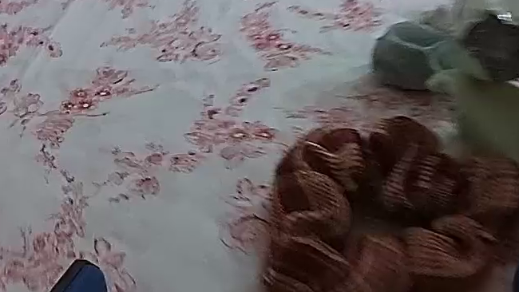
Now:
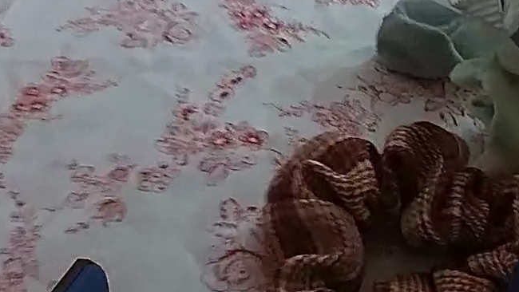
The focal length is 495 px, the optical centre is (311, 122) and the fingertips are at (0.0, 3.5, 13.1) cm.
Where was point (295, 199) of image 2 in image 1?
[295, 171]
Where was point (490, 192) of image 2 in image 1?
[455, 172]
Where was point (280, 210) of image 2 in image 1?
[284, 181]
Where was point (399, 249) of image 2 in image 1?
[381, 217]
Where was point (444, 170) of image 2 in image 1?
[417, 153]
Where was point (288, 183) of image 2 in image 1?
[291, 160]
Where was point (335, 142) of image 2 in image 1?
[330, 131]
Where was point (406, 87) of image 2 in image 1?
[396, 97]
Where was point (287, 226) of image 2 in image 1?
[289, 194]
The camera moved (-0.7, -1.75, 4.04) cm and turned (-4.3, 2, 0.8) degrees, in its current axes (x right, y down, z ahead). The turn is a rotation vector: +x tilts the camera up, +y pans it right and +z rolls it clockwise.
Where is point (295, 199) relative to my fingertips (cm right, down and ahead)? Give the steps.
In image 1: (295, 171)
Lens distortion: small
With the camera's turn undone = (295, 171) rotated by (4.3, -2, -0.8) degrees = (278, 134)
Parallax in y = 134 - 199 = -65 px
Pixels from centre = 134 - 122 = 12 px
Depth = (focal length · move down - pixels from centre · move ahead) / parallax = (495 · (-1.75) - 12 · 4.04) / (-65) = (-866.25 - 48.48) / (-65) = -914.73 / (-65) = 14.1 cm
Right of the camera = (x - centre x) · depth / focal length = (295 - 311) · 14.1 / 495 = -0.5 cm
Down from the camera = (y - centre y) · depth / focal length = (199 - 122) · 14.1 / 495 = 2.2 cm
Offset = (right, down, depth) - fingertips = (-0.5, 2.2, 14.1) - (0.0, 3.5, 13.1) = (-0.5, -1.3, 1.0) cm
Would closing now pinch that exact spot? maybe
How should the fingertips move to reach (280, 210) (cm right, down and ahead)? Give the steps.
In image 1: (284, 181)
Lens distortion: small
With the camera's turn undone = (284, 181) rotated by (4.3, -2, -0.8) degrees = (267, 144)
Parallax in y = 144 - 210 = -66 px
Pixels from centre = 144 - 122 = 22 px
Depth = (focal length · move down - pixels from centre · move ahead) / parallax = (495 · (-1.75) - 22 · 4.04) / (-66) = (-866.25 - 88.88) / (-66) = -955.13 / (-66) = 14.5 cm
Right of the camera = (x - centre x) · depth / focal length = (280 - 311) · 14.5 / 495 = -0.9 cm
Down from the camera = (y - centre y) · depth / focal length = (210 - 122) · 14.5 / 495 = 2.6 cm
Offset = (right, down, depth) - fingertips = (-0.9, 2.6, 14.5) - (0.0, 3.5, 13.1) = (-0.9, -0.9, 1.4) cm
Would closing now pinch that exact spot? no
